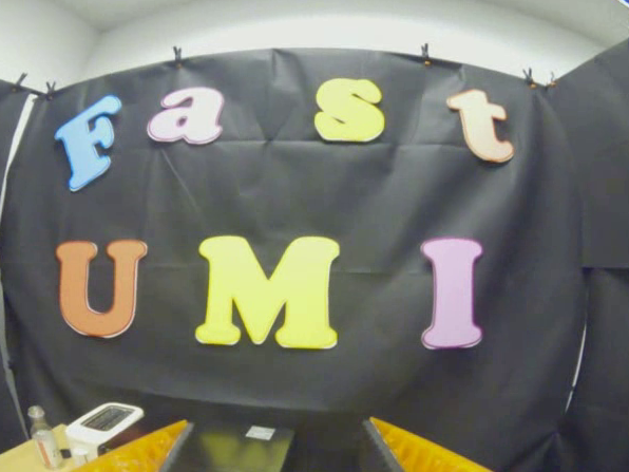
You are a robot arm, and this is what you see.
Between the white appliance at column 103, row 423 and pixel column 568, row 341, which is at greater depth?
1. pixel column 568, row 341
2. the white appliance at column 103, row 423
1
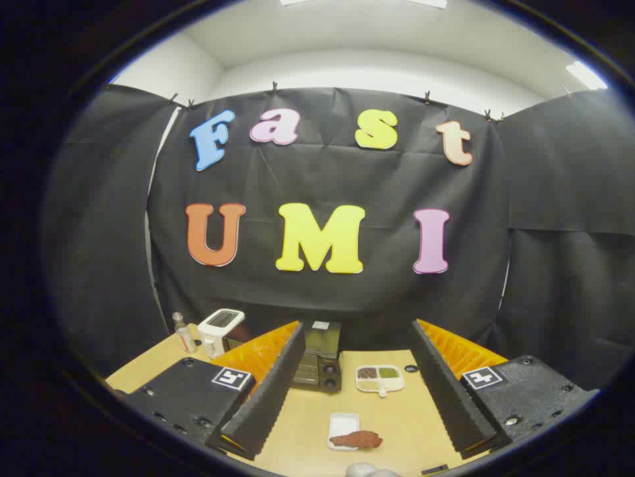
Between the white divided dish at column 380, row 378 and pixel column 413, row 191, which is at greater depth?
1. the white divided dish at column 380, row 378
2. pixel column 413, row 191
2
